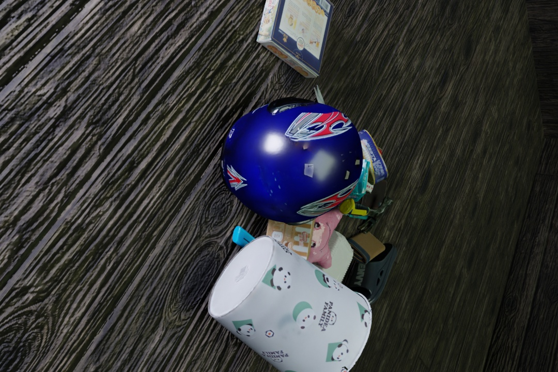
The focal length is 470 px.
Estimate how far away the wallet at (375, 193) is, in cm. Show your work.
Edges: (386, 180), (362, 205)
Real size across the view: about 10.5 cm
Size in pixels = sqrt((386 - 362)^2 + (205 - 180)^2) = 35 px
Depth = focal length * real size / size in pixels = 470 * 10.5 / 35 = 141.0 cm
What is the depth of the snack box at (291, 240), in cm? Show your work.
Edges: (266, 234), (312, 234)
Real size across the view: about 10.2 cm
Size in pixels = 312 - 266 = 46 px
Depth = focal length * real size / size in pixels = 470 * 10.2 / 46 = 104.2 cm
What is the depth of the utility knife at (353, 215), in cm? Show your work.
Edges: (341, 212), (367, 212)
Real size across the view: about 7.5 cm
Size in pixels = 367 - 341 = 26 px
Depth = focal length * real size / size in pixels = 470 * 7.5 / 26 = 135.6 cm
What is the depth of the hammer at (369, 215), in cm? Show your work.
Edges: (340, 204), (391, 204)
Real size across the view: about 13.5 cm
Size in pixels = 391 - 340 = 51 px
Depth = focal length * real size / size in pixels = 470 * 13.5 / 51 = 124.4 cm
